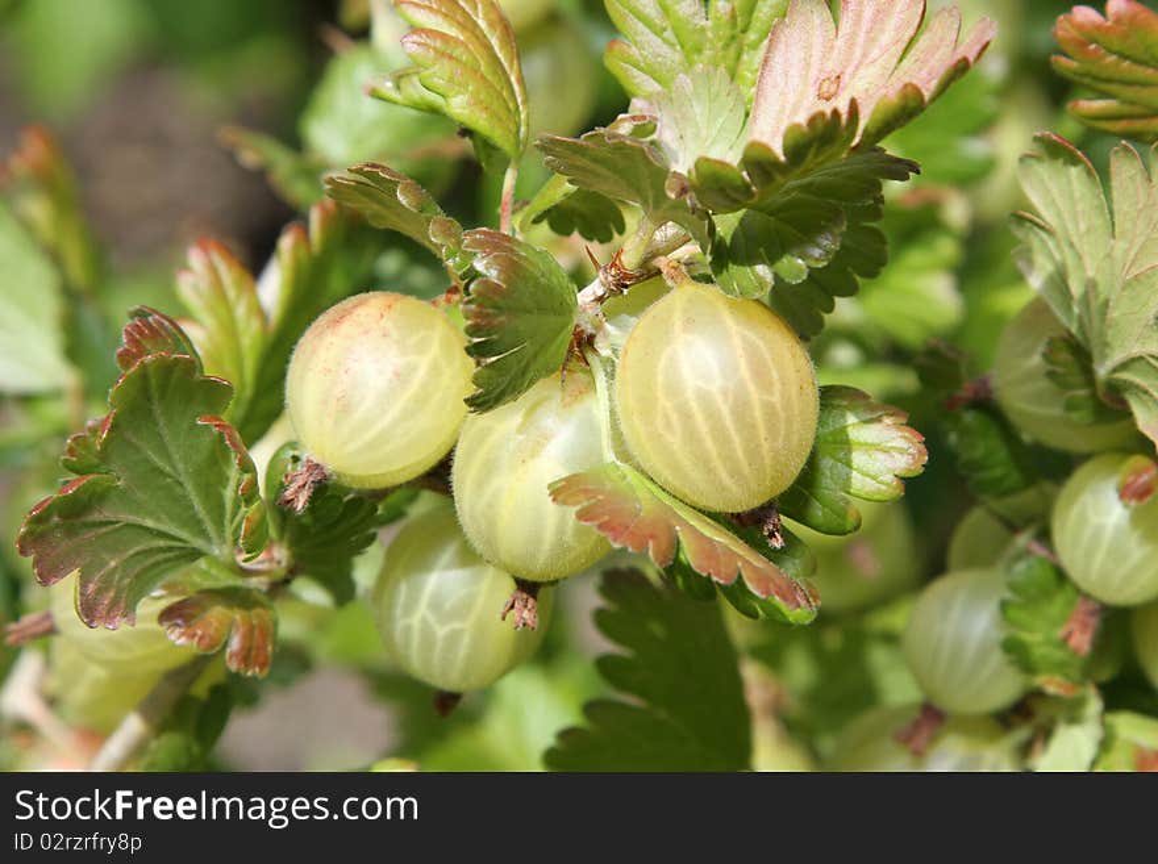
The distance between the camera and the point at (796, 44) comes out to 15.4 centimetres.
Of the fruit stem near (146, 717) and the ripening gooseberry with stripes near (717, 399), the one nearer the lens is the ripening gooseberry with stripes.
The distance from the camera to the green leaf near (149, 481) is 16.8 centimetres.
From the look of it, the point at (604, 317) is 16.1 centimetres from the camera.
